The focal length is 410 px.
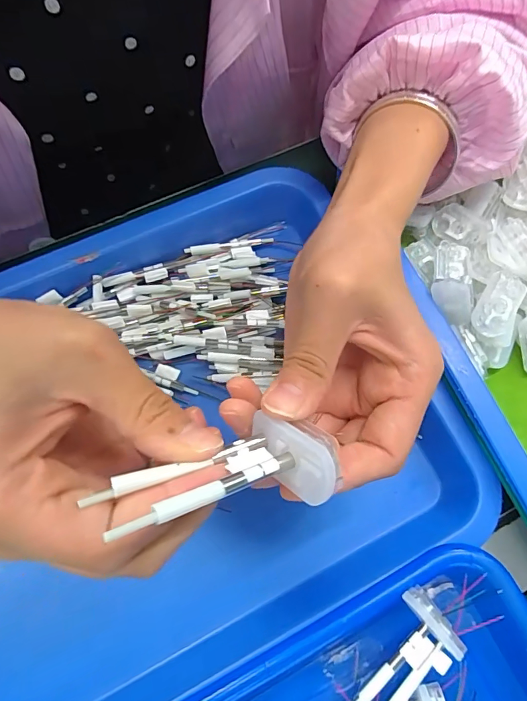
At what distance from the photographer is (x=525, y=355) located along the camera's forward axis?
0.770 feet

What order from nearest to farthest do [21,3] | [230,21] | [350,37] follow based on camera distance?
1. [21,3]
2. [230,21]
3. [350,37]

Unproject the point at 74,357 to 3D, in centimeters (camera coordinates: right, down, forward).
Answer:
(-5.5, 0.3, 13.1)

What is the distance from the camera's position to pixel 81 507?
11.7cm

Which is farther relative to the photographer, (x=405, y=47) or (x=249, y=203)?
(x=249, y=203)

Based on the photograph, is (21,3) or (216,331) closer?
(21,3)

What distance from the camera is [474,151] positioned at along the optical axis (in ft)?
0.75

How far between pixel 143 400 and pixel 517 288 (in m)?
0.21

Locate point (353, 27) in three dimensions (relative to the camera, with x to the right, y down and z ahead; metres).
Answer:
(0.052, -0.180, 0.239)

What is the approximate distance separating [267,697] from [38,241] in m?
0.32

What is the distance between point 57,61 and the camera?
211 mm

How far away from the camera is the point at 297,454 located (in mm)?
128

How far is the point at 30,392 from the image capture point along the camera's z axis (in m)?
0.13

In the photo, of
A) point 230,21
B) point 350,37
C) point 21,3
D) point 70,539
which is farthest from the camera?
point 350,37

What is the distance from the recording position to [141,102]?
9.60 inches

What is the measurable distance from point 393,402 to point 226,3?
0.676 feet

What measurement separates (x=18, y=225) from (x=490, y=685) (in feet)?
1.25

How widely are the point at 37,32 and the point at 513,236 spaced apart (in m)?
0.26

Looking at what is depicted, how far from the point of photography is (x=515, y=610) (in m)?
0.18

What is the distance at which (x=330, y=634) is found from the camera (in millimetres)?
206

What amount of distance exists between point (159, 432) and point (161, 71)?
19.9 centimetres

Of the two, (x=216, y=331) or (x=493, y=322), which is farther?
(x=216, y=331)

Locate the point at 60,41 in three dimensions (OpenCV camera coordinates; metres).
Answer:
(-0.088, -0.137, 0.206)
